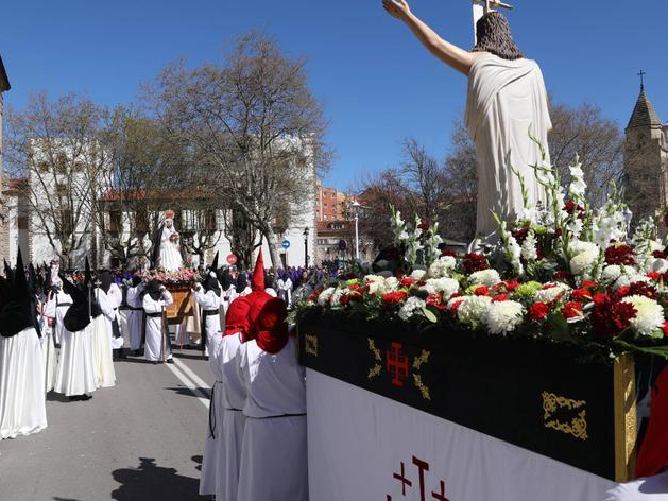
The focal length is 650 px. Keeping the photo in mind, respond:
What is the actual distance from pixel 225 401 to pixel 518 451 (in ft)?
10.4

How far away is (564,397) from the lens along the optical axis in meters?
2.30

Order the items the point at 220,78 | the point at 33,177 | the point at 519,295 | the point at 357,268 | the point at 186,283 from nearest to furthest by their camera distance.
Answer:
the point at 519,295
the point at 357,268
the point at 186,283
the point at 220,78
the point at 33,177

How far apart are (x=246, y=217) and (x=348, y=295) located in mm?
31231

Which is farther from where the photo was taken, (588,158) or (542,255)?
(588,158)

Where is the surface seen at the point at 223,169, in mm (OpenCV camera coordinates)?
(-5621, -4134, 33304)

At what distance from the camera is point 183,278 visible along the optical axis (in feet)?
53.8

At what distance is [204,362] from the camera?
14.8m

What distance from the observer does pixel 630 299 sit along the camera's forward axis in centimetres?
226

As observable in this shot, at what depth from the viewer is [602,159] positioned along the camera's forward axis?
1410 inches

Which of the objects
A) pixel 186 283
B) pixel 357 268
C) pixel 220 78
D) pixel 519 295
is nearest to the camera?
pixel 519 295

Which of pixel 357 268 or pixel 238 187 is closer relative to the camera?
pixel 357 268

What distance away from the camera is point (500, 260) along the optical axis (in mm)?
3960

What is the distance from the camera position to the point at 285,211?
37.3 m

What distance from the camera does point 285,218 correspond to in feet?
125

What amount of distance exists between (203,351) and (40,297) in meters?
3.92

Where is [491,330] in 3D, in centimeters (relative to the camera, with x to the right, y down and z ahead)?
(62, 32, 256)

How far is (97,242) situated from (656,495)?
61.1 m

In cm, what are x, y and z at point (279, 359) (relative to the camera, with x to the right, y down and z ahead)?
(-40, 81, 488)

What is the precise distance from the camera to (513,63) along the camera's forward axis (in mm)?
4924

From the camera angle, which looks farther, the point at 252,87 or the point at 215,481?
the point at 252,87

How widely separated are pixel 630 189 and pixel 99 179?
34.5 meters

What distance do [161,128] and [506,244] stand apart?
107ft
